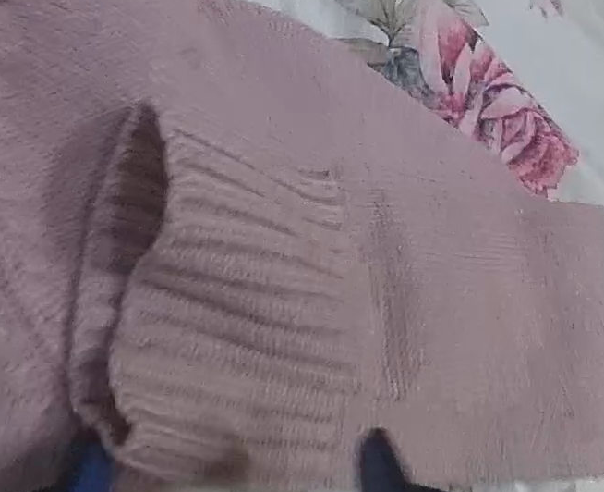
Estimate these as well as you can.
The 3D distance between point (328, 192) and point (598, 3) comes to 46.8 cm.
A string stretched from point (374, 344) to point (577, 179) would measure 19.2 cm.
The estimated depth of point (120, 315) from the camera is 11.9 cm.
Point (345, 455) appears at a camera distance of 15.0 cm.
